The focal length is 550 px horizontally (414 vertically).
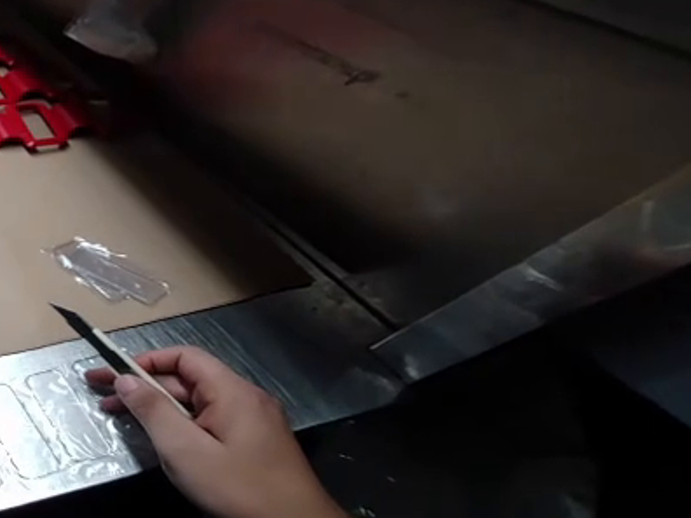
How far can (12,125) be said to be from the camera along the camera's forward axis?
508mm

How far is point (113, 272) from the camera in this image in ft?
1.411

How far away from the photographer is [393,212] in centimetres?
45.8

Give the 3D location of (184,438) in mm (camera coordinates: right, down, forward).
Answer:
(-57, 114, 279)

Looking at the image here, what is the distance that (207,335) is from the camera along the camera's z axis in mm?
429

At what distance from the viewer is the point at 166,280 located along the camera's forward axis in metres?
0.447

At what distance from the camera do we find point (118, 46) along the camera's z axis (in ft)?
1.659

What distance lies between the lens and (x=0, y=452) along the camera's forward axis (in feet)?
0.953

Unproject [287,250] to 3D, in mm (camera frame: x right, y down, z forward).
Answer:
(-32, -11, 522)

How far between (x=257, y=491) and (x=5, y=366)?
0.180 meters

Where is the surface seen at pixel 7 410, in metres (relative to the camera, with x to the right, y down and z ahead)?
(-0.175, 0.127, 0.313)

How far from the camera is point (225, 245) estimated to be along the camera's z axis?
1.656ft

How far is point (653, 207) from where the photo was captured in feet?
1.134
